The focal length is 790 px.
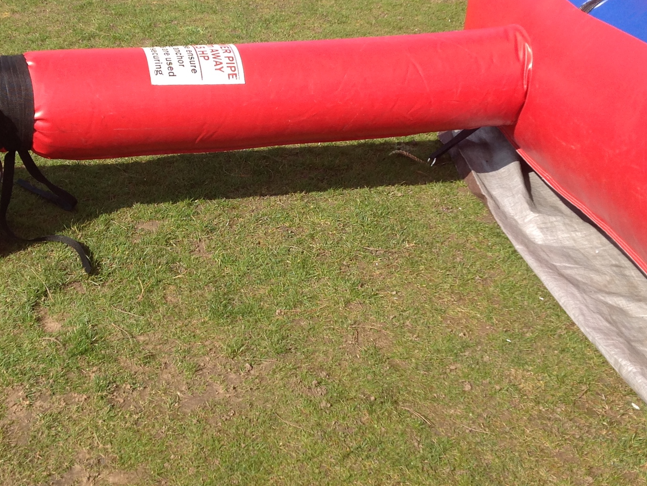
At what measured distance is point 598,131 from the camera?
380cm

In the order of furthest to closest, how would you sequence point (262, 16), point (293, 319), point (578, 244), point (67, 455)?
point (262, 16) > point (578, 244) > point (293, 319) > point (67, 455)

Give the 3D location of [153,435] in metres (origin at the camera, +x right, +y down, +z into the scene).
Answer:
(-0.66, 0.74, 3.00)

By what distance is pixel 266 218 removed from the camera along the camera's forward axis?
14.3 feet

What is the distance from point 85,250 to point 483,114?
7.21ft

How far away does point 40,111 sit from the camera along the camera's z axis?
11.8 ft

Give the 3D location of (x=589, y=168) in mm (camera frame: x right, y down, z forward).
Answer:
(1280, -358, 3899)

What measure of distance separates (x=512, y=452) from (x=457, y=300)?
0.95 metres

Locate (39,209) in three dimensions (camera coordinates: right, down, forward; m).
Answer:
(-1.54, -0.18, 4.22)

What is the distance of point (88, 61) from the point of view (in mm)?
3731

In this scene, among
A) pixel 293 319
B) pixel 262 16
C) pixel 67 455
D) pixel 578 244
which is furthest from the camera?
pixel 262 16

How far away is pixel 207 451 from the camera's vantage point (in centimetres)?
295

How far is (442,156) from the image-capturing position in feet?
16.6

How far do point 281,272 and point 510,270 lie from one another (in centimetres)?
119

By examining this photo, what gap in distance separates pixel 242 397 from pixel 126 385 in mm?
480

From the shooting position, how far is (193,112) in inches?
149

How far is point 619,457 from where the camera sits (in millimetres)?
3120

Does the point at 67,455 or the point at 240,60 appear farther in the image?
the point at 240,60

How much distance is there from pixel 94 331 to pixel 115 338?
10 cm

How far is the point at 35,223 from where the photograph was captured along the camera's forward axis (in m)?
4.11

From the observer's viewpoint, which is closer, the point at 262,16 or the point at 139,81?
the point at 139,81

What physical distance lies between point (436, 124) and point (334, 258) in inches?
35.3
